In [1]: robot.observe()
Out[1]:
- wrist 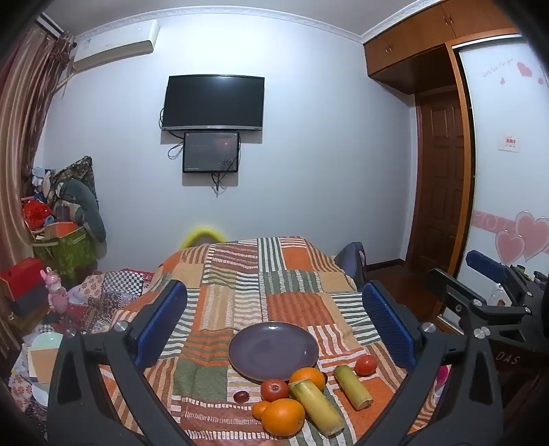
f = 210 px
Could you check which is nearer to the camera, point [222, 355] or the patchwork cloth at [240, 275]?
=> point [222, 355]
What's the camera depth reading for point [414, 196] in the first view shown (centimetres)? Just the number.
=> 195
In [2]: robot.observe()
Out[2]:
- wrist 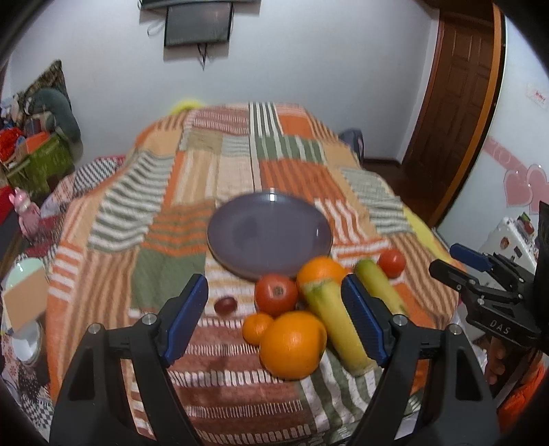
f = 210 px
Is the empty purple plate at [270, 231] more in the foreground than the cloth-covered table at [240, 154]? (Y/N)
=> Y
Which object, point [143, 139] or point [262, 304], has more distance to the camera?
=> point [143, 139]
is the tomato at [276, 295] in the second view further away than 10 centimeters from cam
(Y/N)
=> Y
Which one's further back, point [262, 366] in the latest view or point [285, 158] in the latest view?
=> point [285, 158] in the latest view
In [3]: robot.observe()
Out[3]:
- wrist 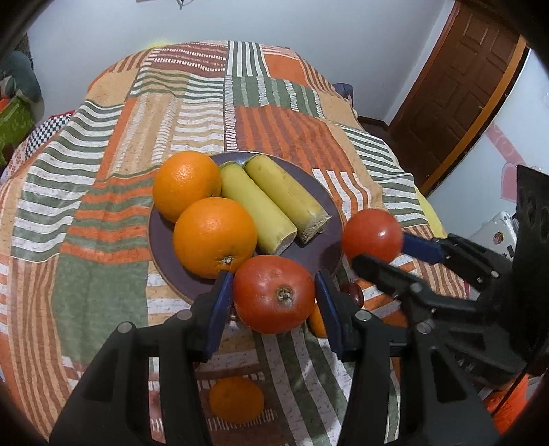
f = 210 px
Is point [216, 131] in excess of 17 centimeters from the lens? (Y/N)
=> Y
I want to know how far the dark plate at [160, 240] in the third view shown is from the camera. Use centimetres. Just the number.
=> 17
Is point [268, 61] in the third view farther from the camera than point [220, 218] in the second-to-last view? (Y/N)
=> Y
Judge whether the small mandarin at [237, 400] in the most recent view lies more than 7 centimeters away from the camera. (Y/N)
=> Y
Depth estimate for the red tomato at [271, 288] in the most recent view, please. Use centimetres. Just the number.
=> 11
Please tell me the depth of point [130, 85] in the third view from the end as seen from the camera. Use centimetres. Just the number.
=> 109
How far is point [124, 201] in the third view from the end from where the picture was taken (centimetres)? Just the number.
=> 130
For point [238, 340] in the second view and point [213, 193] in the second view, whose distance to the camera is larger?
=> point [213, 193] in the second view
